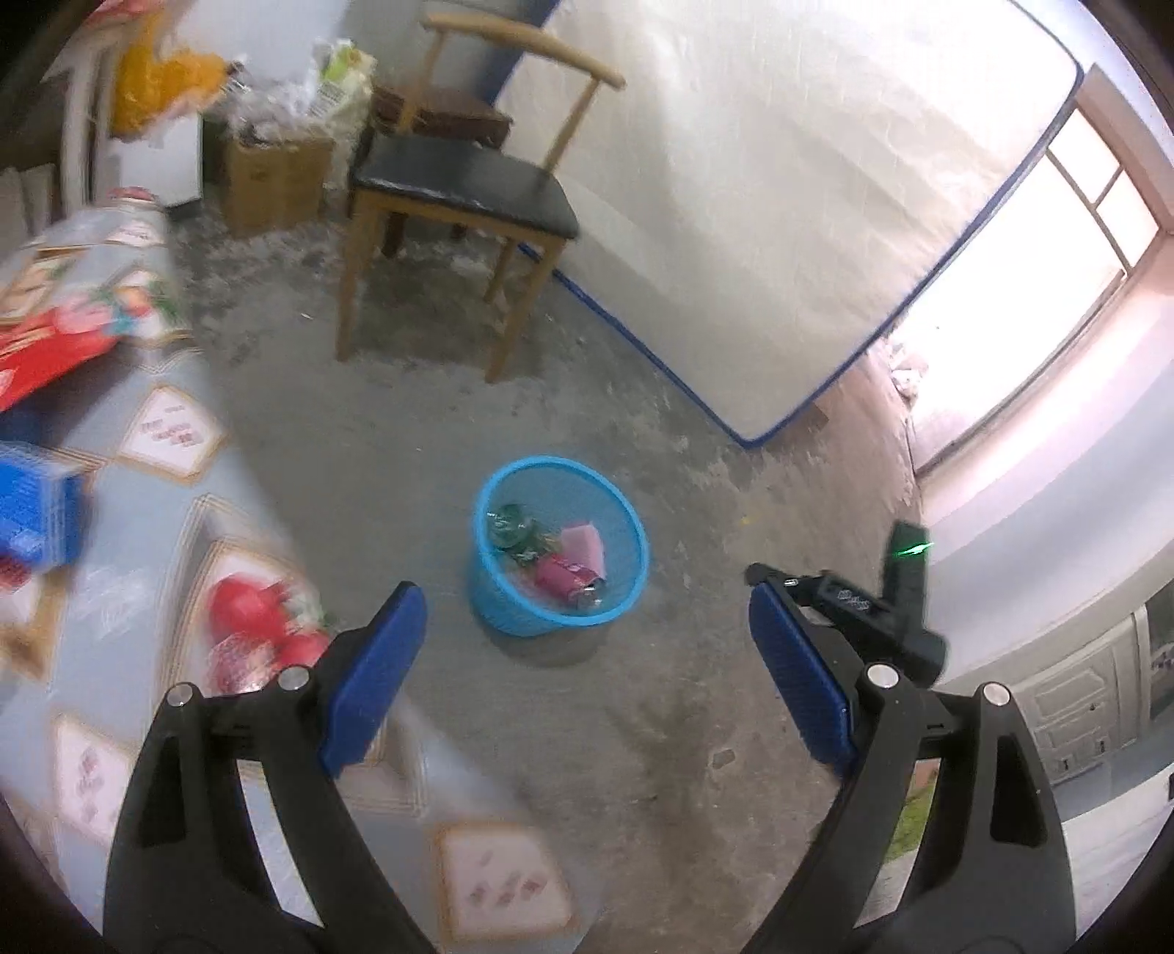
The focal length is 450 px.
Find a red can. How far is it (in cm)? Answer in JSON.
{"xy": [572, 584], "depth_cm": 62.7}
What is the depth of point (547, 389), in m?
1.07
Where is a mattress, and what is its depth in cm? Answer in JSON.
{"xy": [789, 164], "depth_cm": 88.9}
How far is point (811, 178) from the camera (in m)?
0.88
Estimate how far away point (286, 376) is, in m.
0.75
